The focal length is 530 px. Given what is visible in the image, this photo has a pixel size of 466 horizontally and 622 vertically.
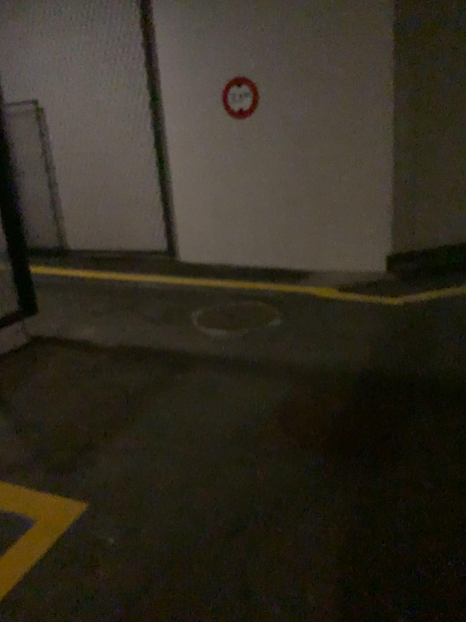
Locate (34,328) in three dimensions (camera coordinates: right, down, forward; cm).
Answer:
(-168, 20, 446)

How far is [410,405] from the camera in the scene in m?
2.92

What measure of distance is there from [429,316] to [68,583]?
330 cm

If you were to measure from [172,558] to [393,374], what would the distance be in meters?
1.89

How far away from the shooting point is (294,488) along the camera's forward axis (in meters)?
2.30

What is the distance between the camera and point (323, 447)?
2.59 m

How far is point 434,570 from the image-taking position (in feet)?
6.02

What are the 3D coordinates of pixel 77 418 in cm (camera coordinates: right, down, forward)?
(-88, 65, 300)

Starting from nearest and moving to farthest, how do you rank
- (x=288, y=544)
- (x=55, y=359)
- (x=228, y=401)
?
(x=288, y=544) → (x=228, y=401) → (x=55, y=359)

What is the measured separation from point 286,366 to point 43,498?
67.7 inches

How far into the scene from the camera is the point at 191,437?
2736 millimetres

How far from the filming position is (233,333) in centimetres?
411

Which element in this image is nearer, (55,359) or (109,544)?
(109,544)

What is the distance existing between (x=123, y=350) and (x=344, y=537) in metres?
2.34

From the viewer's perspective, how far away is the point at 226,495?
228 cm

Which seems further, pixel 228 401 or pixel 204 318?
pixel 204 318

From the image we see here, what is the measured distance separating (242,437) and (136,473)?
57 centimetres

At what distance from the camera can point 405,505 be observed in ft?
7.09

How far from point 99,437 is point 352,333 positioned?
6.77 feet

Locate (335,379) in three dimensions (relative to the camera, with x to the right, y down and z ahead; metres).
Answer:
(0.64, 0.47, 3.28)

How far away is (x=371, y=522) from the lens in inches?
81.6

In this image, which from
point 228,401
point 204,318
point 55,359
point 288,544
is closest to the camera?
point 288,544

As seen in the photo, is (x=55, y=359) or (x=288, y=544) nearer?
(x=288, y=544)
